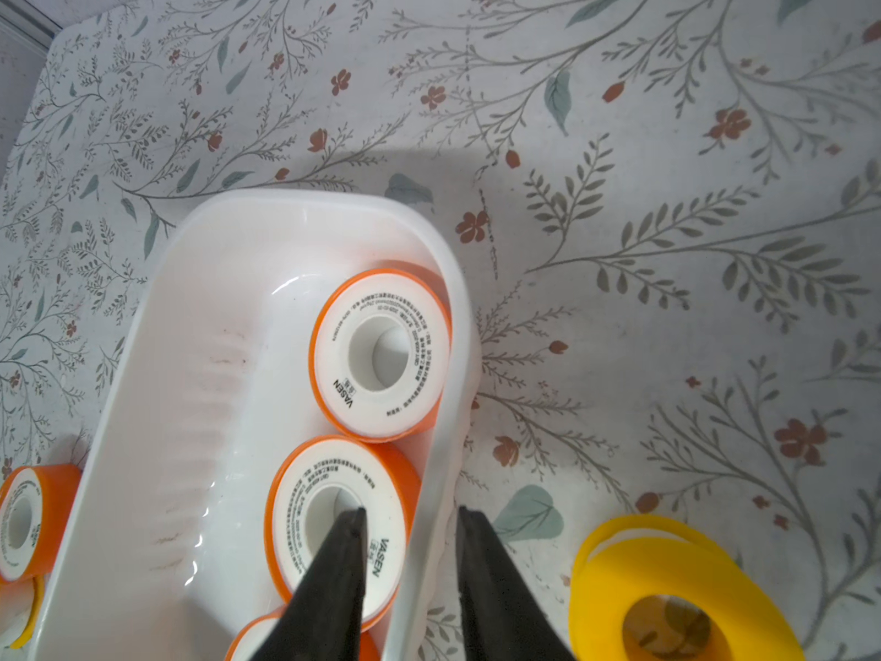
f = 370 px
| fingertips to the shallow white plastic tub seen at <159, 401> along approach axis (centimetres) | 9 |
| lateral move to align with the shallow white plastic tub seen at <159, 401> (centimetres; count right as positive) | -13 |
